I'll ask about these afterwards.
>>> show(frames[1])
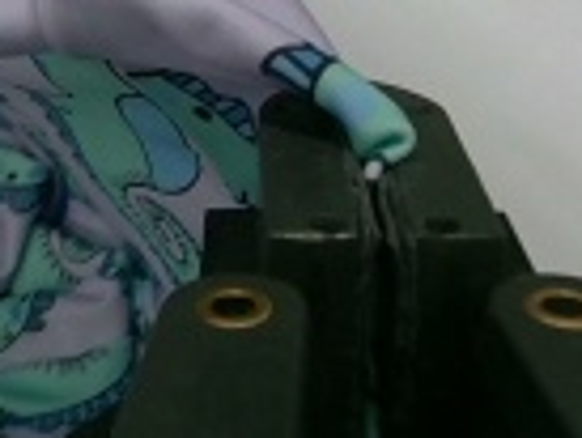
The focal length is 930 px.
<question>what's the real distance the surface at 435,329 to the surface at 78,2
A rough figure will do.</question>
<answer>7 cm</answer>
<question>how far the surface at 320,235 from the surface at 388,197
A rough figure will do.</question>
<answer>1 cm</answer>
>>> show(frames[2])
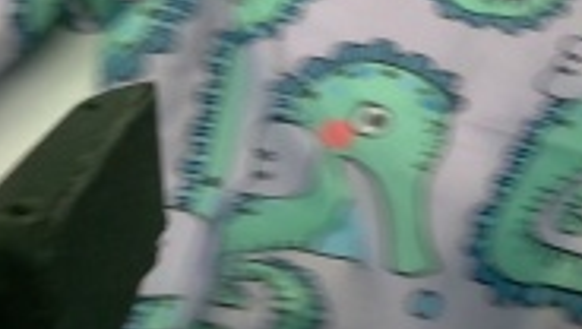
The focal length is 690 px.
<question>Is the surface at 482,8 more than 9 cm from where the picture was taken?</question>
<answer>Yes</answer>
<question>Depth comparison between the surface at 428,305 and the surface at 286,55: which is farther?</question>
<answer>The surface at 286,55</answer>
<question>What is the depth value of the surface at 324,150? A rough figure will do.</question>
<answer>17 cm</answer>
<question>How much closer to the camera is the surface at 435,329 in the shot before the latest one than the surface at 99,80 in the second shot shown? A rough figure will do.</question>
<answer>11 cm</answer>
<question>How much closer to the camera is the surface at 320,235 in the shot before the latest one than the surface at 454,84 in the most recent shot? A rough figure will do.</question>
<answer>9 cm</answer>
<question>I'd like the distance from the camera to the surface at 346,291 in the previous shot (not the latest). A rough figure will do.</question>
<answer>8 cm</answer>
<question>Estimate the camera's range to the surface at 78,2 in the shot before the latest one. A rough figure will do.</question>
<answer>12 cm</answer>
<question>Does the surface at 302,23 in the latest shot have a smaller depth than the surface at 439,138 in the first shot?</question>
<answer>No</answer>
